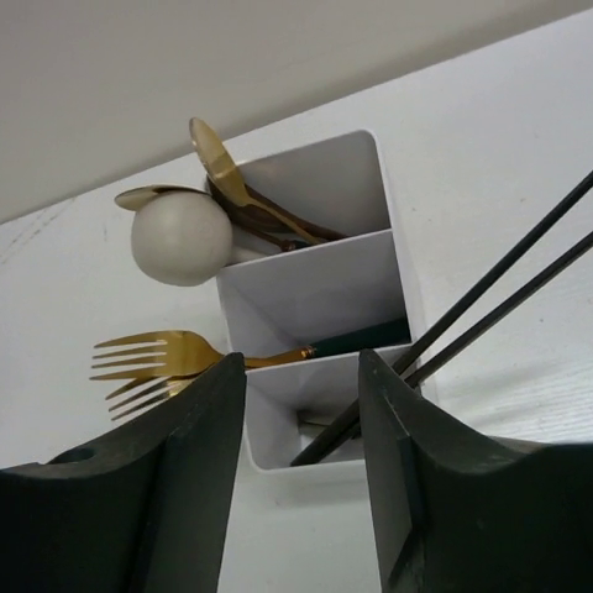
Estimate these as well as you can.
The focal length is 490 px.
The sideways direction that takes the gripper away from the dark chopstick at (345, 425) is left.
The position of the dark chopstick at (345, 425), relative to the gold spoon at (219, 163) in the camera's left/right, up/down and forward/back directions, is 6.1 centimeters right, 13.0 centimeters down and 2.6 centimeters forward.
